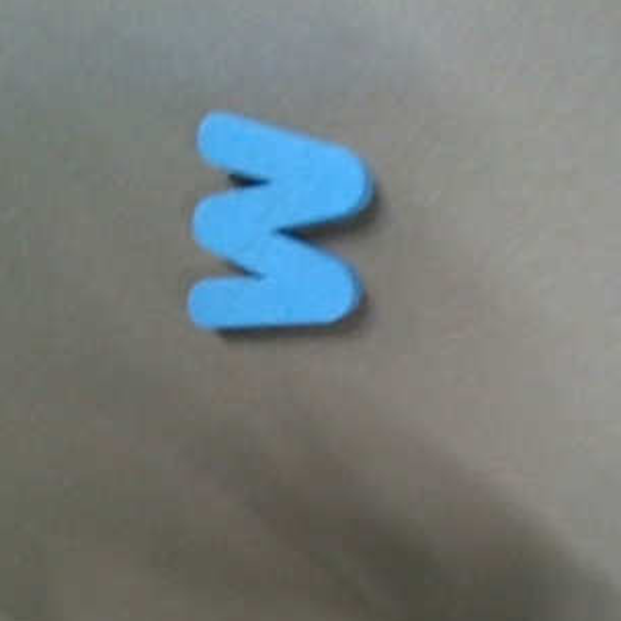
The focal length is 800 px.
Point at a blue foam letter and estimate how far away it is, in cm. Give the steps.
Location: (314, 183)
Edges: (276, 326), (286, 131)
Size in the image = sqrt((286 - 276)**2 + (326 - 131)**2) = 195 px
True size ~ 3.4 cm
Distance = focal length * true size / size in the image = 800 * 3.4 / 195 = 13.9 cm
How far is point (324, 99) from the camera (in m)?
0.145
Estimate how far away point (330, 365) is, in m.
0.156
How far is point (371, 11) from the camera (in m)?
0.140
